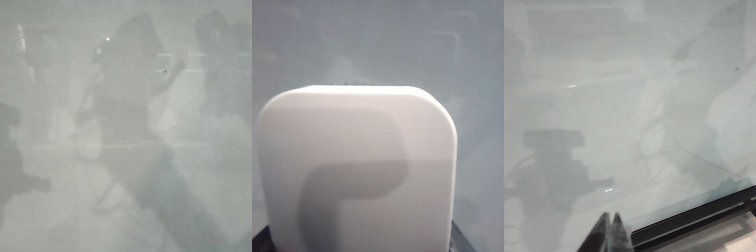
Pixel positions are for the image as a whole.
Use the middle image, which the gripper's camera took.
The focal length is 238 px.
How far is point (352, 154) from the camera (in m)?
0.078
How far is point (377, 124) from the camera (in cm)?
7.6
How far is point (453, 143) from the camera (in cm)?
7.8
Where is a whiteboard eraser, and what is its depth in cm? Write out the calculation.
Location: (358, 157)
Endpoints: (260, 168), (455, 168)
Size in pixels = 455 - 260 = 195 px
Actual size ≈ 6.3 cm
Depth = focal length * actual size / size in pixels = 238 * 6.3 / 195 = 7.7 cm
